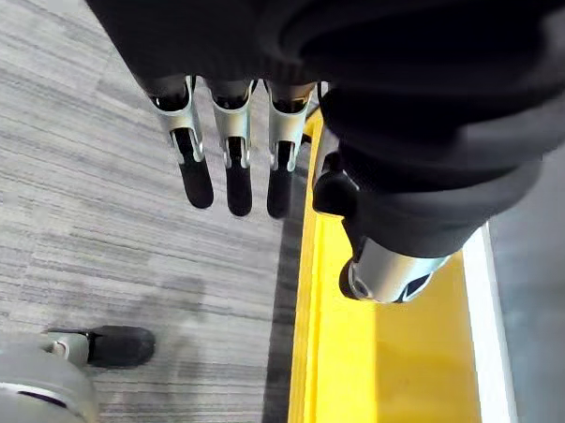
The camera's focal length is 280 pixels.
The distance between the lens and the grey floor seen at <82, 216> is 556mm.
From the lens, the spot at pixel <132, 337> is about 524mm away.
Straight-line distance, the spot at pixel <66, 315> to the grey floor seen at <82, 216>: 179mm.
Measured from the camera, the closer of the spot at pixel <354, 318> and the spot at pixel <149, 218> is the spot at pixel <354, 318>.
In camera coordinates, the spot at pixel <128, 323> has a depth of 537mm.
